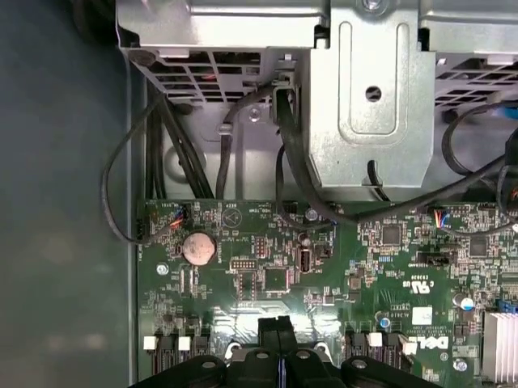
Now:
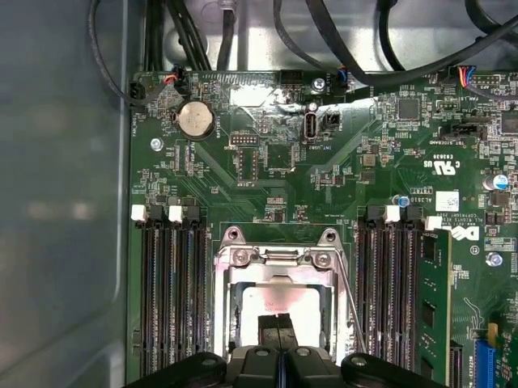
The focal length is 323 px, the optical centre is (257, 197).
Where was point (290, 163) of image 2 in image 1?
[285, 285]
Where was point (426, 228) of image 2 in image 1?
[404, 351]
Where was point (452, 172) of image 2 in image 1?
[427, 291]
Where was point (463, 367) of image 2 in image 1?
out of view
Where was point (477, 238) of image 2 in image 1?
[446, 346]
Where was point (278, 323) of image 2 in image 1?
on the gripper
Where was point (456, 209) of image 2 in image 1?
[430, 322]
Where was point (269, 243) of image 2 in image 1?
hidden
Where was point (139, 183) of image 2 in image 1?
[147, 304]
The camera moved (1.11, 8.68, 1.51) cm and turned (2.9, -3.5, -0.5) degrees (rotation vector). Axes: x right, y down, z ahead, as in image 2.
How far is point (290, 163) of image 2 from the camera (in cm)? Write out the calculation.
In image 1: (285, 285)
Lens distortion: small
Without the rotation = (285, 285) rotated by (-2.9, 3.5, 0.5) degrees = (305, 304)
Disparity in y = 304 - 163 = 141 px
Pixels from centre = 304 - 197 = 107 px
Depth = (focal length · move down - pixels from centre · move ahead) / disparity = (323 · 8.68 - 107 · 1.51) / 141 = (2803.64 - 161.57) / 141 = 2642.07 / 141 = 18.7 cm
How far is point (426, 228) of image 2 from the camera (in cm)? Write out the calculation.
In image 1: (404, 351)
Lens distortion: small
Without the rotation = (404, 351) rotated by (-2.9, 3.5, 0.5) degrees = (431, 378)
Disparity in y = 378 - 228 = 150 px
Pixels from centre = 378 - 197 = 181 px
Depth = (focal length · move down - pixels from centre · move ahead) / disparity = (323 · 8.68 - 181 · 1.51) / 150 = (2803.64 - 273.31) / 150 = 2530.33 / 150 = 16.9 cm
